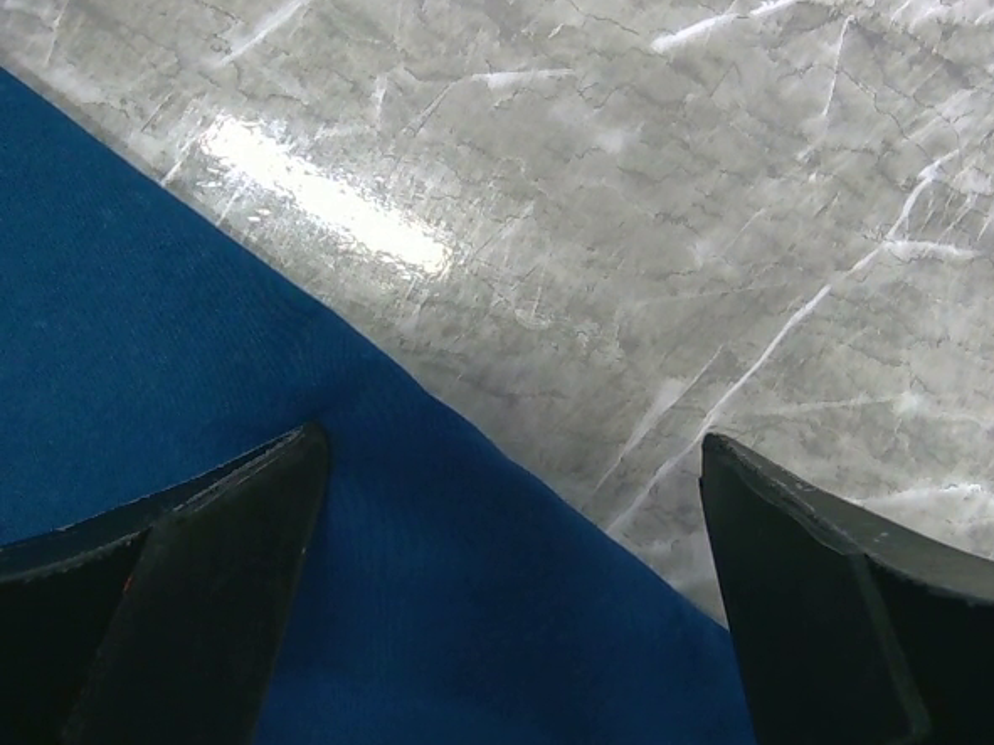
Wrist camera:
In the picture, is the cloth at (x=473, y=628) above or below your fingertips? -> Below.
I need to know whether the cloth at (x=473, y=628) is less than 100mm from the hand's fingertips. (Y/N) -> Y.
